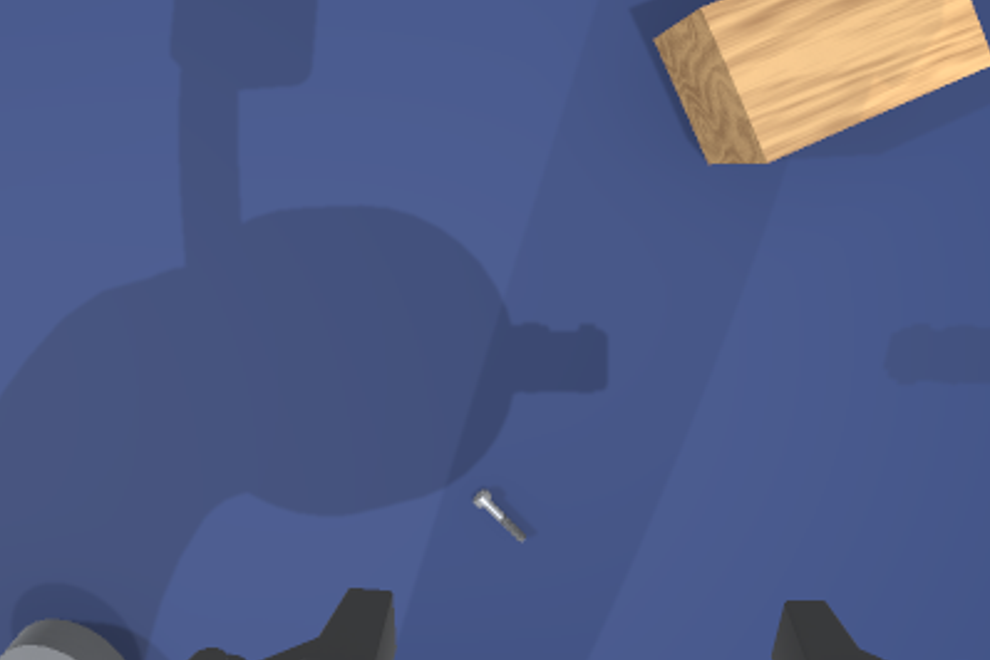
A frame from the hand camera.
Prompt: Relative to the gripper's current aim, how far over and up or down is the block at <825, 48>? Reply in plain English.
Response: About 6.3 centimeters to the right and 8.7 centimeters up.

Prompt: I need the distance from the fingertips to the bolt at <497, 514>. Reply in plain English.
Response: Around 13.9 centimeters, I'd say.

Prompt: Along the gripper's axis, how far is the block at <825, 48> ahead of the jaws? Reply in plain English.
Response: Around 10.7 centimeters to go.

